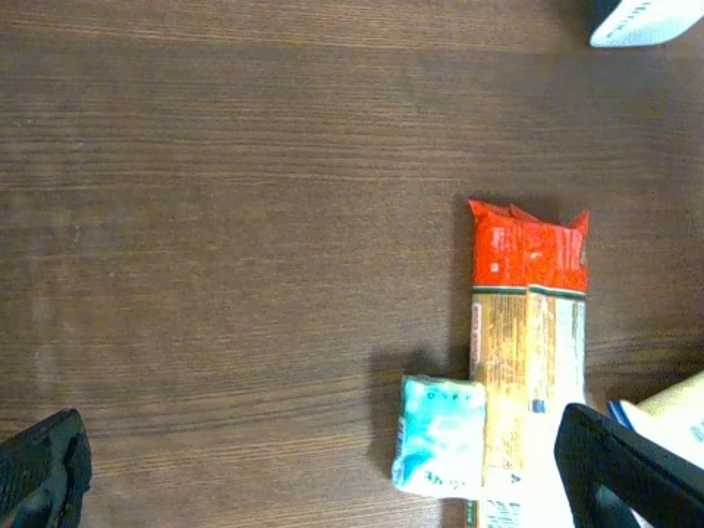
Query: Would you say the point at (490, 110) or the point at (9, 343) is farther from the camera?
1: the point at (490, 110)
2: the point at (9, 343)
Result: 1
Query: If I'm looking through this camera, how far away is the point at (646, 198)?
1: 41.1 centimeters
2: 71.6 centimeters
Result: 1
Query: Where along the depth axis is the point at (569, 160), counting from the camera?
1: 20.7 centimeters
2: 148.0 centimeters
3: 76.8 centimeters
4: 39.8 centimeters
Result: 4
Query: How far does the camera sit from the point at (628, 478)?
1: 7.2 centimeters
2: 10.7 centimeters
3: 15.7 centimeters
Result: 1
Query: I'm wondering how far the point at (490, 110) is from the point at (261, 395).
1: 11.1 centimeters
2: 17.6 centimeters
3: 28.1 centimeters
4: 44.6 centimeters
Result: 3
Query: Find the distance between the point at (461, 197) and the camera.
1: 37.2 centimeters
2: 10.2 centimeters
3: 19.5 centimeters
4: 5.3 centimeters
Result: 1
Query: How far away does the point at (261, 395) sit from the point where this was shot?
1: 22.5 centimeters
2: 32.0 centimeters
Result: 2
